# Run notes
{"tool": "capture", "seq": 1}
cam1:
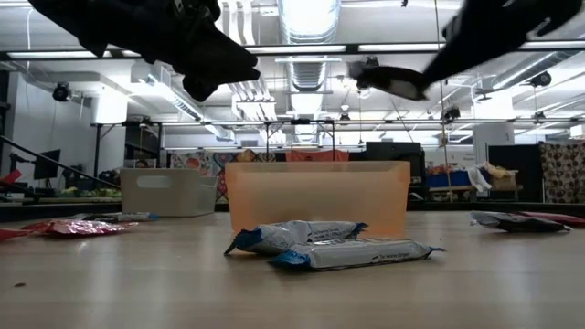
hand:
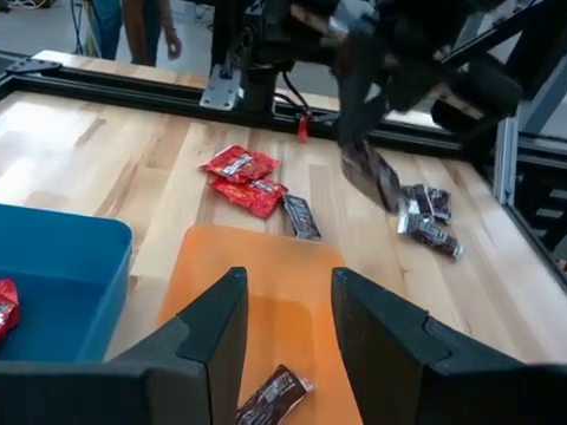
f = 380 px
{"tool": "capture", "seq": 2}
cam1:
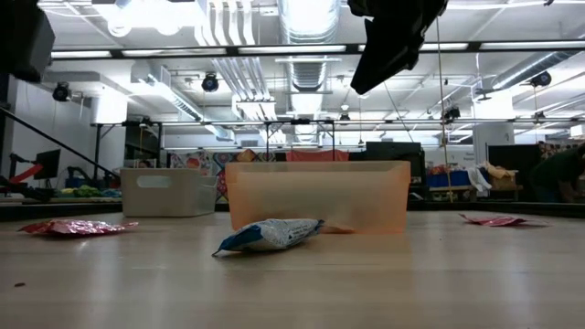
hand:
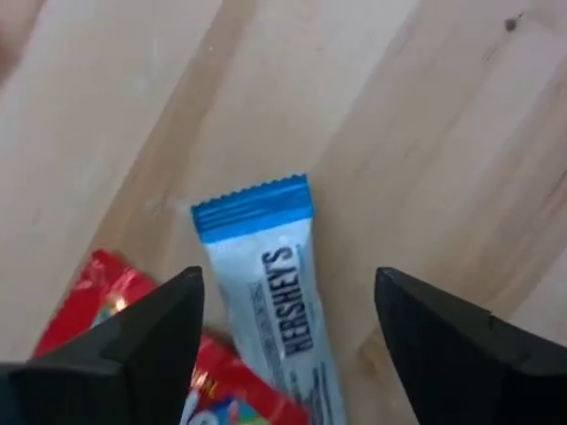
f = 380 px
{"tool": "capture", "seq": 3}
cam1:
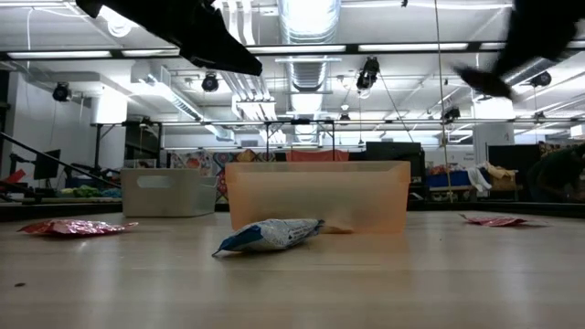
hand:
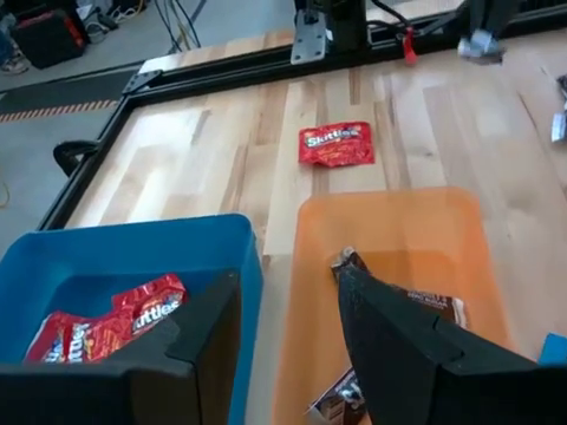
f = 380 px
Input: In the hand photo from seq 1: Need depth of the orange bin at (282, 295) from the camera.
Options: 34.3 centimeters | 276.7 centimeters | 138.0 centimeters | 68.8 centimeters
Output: 34.3 centimeters
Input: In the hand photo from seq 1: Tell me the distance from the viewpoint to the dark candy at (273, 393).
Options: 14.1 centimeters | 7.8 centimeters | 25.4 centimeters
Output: 25.4 centimeters
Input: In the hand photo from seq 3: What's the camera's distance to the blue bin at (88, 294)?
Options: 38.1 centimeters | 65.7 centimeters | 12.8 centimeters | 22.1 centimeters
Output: 38.1 centimeters
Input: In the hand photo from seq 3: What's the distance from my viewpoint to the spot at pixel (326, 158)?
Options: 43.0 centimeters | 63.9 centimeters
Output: 43.0 centimeters
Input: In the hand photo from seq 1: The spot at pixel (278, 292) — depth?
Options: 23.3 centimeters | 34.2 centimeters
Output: 34.2 centimeters
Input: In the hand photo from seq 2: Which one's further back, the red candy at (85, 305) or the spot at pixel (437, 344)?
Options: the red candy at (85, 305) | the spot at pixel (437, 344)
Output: the red candy at (85, 305)
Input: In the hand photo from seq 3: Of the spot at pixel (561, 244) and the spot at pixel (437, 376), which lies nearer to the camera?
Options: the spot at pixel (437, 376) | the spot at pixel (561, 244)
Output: the spot at pixel (437, 376)
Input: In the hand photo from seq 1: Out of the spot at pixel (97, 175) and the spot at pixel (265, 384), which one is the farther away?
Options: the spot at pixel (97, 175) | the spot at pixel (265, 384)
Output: the spot at pixel (97, 175)
